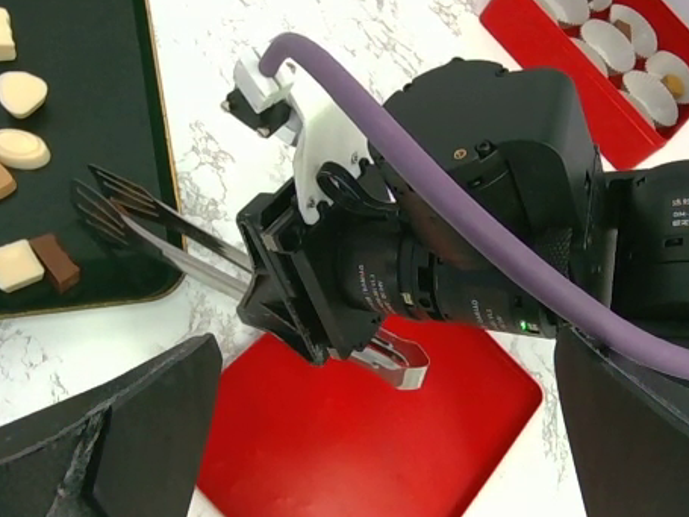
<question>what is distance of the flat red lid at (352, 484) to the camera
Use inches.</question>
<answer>16.6</answer>
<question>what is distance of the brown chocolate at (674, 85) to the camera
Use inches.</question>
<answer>27.9</answer>
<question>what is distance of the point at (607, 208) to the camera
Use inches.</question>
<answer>9.2</answer>
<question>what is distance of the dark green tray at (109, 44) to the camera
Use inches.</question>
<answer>19.9</answer>
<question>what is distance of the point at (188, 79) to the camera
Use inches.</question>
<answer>20.3</answer>
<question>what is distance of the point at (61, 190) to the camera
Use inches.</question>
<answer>17.4</answer>
